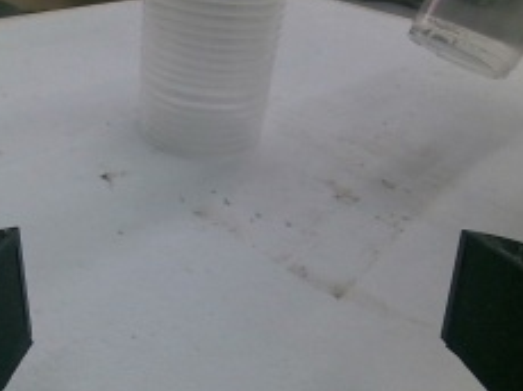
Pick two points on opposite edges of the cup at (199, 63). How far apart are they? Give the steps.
Physical size: about 6.5 cm
Opposite edges: (141, 61), (270, 66)
Apparent size = sqrt((270 - 141)^2 + (66 - 61)^2) = 129 px
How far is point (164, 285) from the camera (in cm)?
18.4
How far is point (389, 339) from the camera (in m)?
0.174
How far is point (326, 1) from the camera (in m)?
0.618
